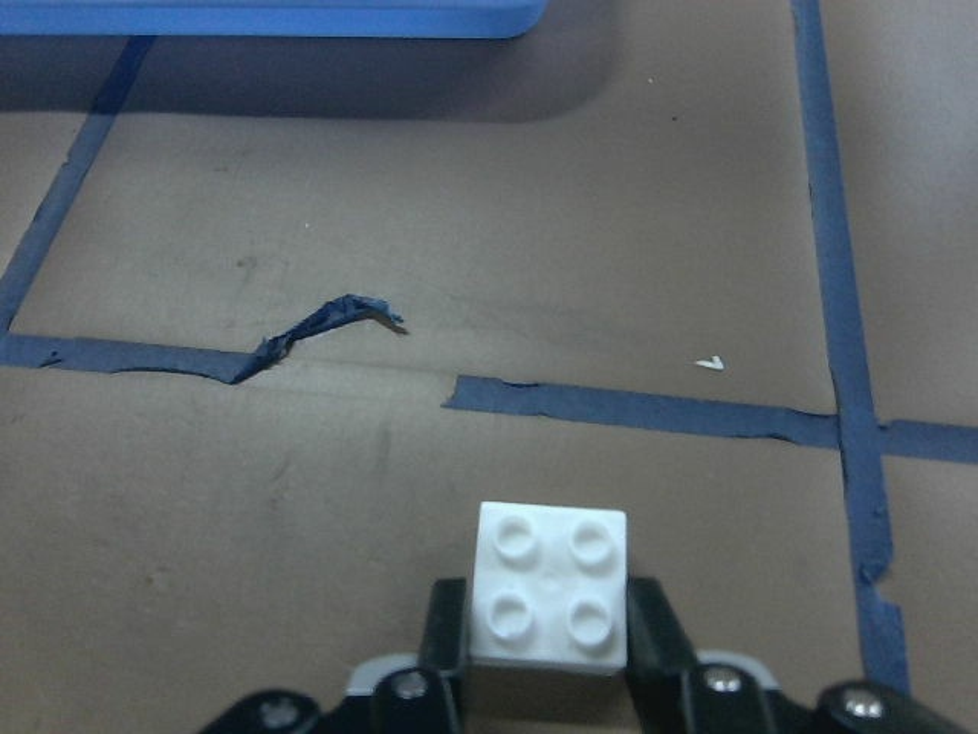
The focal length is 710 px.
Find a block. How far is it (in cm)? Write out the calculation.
Pixel: (552, 565)
Endpoints: (546, 667), (557, 506)
Size in pixels = √((557 − 546)² + (667 − 506)²) = 161 px
True size ≈ 3.1 cm
Depth = focal length × true size ÷ size in pixels = 710 × 3.1 ÷ 161 = 13.7 cm
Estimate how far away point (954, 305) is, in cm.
19.6
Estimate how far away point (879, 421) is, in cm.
18.1
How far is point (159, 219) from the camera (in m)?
0.219
